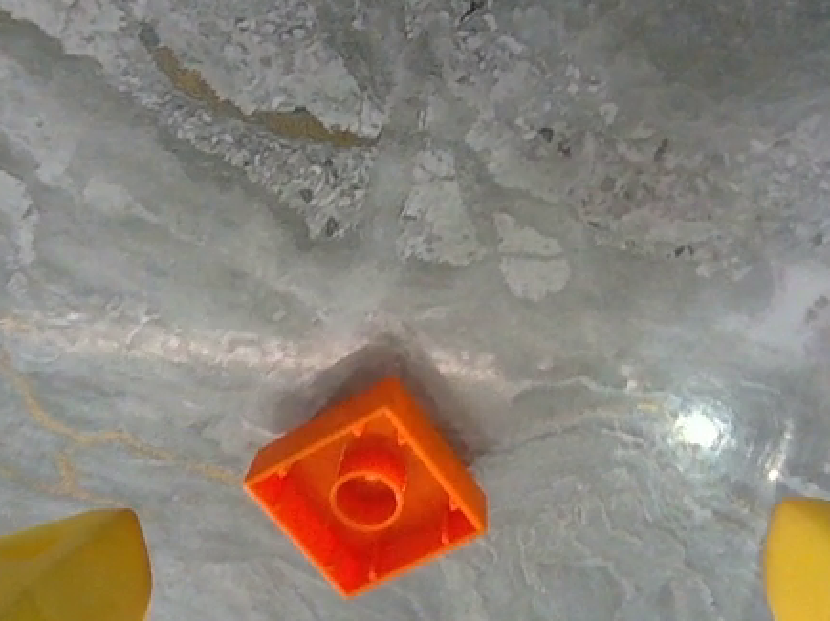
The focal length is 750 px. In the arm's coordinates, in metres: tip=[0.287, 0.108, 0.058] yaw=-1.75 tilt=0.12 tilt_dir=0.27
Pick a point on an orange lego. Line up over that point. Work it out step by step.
Orange lego: at (366, 488)
Going straight down, the gripper lands at: (467, 374)
Error right in the picture ≈ -0.018 m
Error up in the picture ≈ -0.019 m
Picture right, in the arm's axes = (cos(yaw), sin(yaw)) = (cos(-1.75), sin(-1.75)) = (-0.178, -0.984)
Picture up, in the arm's axes = (-sin(yaw), cos(yaw)) = (0.984, -0.178)
Move = error right · picture right + error up · picture up = -0.018 · (-0.178, -0.984) + (-0.019) · (0.984, -0.178) = (-0.015, 0.021) m
Goal = tip + move = (0.287, 0.108) + (-0.015, 0.021) = (0.272, 0.129) m
Distance to move = √((-0.015)² + 0.021²) = 0.026 m
Already lined up (within 0.02 m)? 0.026 ≥ 0.02, so no
